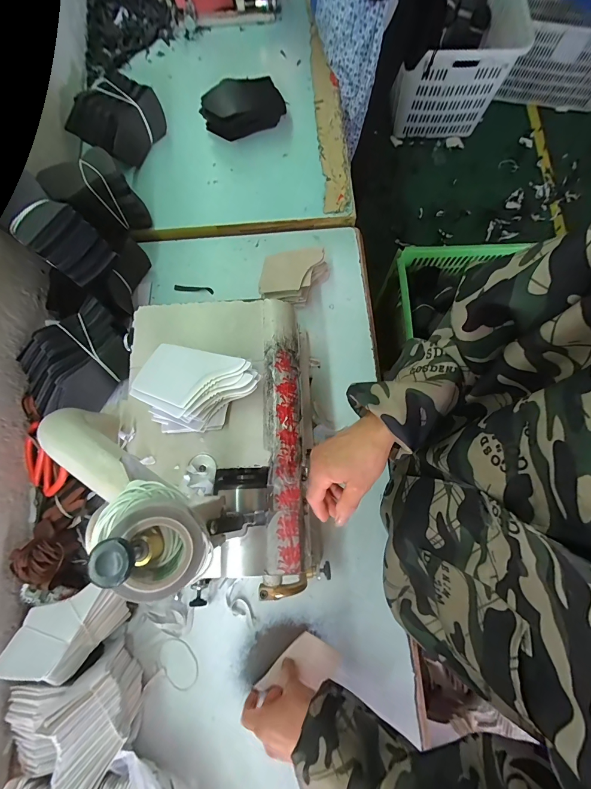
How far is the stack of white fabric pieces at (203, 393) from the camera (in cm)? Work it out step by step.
Endpoints: (130, 386), (257, 386)
True size ≈ 15.1 cm
Size in pixels = 257 − 130 = 127 px
Focal length ≈ 330 px
Distance = focal length × true size ÷ size in pixels = 330 × 15.1 ÷ 127 = 39.2 cm
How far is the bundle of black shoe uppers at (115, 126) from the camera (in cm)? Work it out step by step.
Endpoints: (79, 93), (160, 140)
True size ≈ 18.2 cm
Size in pixels = √((160 − 79)² + (140 − 93)²) = 94 px
Distance = focal length × true size ÷ size in pixels = 330 × 18.2 ÷ 94 = 63.9 cm
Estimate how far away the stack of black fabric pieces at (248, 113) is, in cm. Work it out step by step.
Endpoints: (199, 109), (286, 108)
True size ≈ 17.5 cm
Size in pixels = √((286 − 199)² + (109 − 108)²) = 87 px
Distance = focal length × true size ÷ size in pixels = 330 × 17.5 ÷ 87 = 66.4 cm
